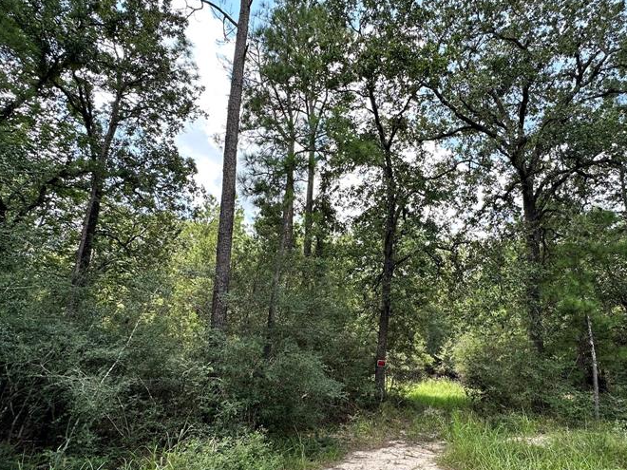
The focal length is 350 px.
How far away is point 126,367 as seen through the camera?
5.36 metres

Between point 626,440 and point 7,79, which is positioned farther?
point 7,79

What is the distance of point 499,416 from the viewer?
24.3 ft

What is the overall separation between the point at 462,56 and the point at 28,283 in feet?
39.3

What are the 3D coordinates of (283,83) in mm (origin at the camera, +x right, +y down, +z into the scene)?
(-556, -3565, 9116)

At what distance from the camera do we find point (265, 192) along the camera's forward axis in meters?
8.47

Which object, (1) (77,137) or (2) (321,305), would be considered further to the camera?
(1) (77,137)

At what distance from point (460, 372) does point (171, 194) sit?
1016 centimetres

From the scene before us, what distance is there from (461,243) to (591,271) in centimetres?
382

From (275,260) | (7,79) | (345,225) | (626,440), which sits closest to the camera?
(626,440)

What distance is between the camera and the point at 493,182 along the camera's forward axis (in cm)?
1124

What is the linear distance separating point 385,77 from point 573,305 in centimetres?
808

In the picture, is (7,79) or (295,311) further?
(7,79)

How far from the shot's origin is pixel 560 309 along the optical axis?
756 cm

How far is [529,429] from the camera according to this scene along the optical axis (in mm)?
6120

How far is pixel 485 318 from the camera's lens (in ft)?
30.6

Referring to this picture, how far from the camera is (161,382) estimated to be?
5455mm

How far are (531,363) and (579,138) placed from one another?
639cm

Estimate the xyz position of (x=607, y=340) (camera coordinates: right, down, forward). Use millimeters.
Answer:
(7710, 2759, 7648)

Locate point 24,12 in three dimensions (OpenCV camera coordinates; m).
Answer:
(-5.61, -4.36, 8.79)

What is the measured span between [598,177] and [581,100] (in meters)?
2.51

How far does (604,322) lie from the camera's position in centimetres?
713

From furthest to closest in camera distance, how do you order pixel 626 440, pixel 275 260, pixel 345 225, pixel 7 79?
pixel 345 225 → pixel 7 79 → pixel 275 260 → pixel 626 440
